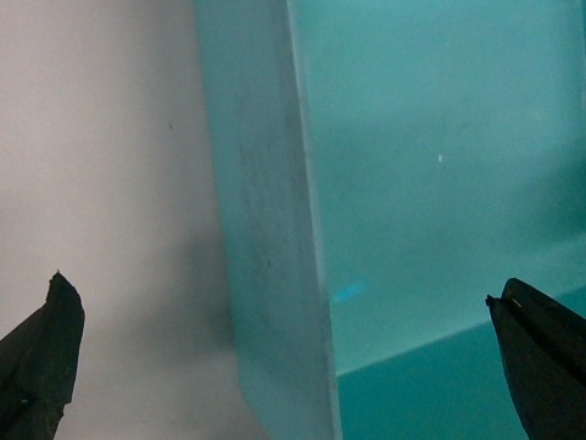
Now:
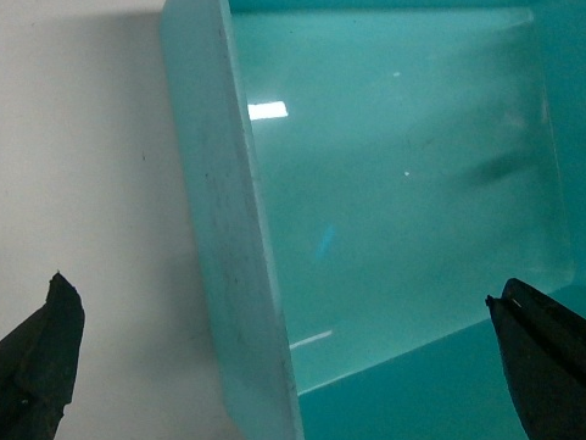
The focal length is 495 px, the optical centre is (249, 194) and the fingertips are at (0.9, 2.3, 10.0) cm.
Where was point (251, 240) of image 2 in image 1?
[294, 221]
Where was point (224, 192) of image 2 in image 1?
[263, 167]
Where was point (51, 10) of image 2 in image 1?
out of view
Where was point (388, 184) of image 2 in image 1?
[421, 168]
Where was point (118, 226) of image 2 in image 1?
[141, 197]
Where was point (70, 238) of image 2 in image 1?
[89, 206]
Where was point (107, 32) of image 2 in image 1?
out of view
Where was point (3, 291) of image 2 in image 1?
[17, 261]
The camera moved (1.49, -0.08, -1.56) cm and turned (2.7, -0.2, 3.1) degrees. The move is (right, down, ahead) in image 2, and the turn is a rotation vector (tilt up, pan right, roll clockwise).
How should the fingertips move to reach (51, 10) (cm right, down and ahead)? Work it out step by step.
Same point in image 1: out of view, so can't triangulate
Depth ≈ 22.7 cm
Right of the camera = (x − centre x) × depth / focal length = (51 − 249) × 22.7 / 495 = -9.1 cm
Down from the camera = (y − centre y) × depth / focal length = (10 − 194) × 22.7 / 495 = -8.4 cm
Offset = (right, down, depth) − fingertips = (-9.1, -8.4, 22.7) − (0.9, 2.3, 10.0) = (-10.0, -10.7, 12.7) cm
Between the fingers? no
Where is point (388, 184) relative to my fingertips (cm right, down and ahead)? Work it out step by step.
Same point in image 1: (421, 168)
Lens distortion: small
Corrected for the turn = (421, 168) rotated by (-2.7, 0.2, -3.1) degrees = (422, 182)
Disparity in x = 422 − 388 = 34 px
Pixels from centre = 422 − 249 = 173 px
Depth = (focal length × move right − pixels from centre × move ahead) / disparity = (495 × 1.49 − 173 × (-1.56)) / 34 = (737.55 − (-269.88)) / 34 = 1007.43 / 34 = 29.6 cm
Right of the camera = (x − centre x) × depth / focal length = (388 − 249) × 29.6 / 495 = 8.3 cm
Down from the camera = (y − centre y) × depth / focal length = (184 − 194) × 29.6 / 495 = -0.6 cm
Offset = (right, down, depth) − fingertips = (8.3, -0.6, 29.6) − (0.9, 2.3, 10.0) = (7.4, -2.9, 19.6) cm
Between the fingers? no
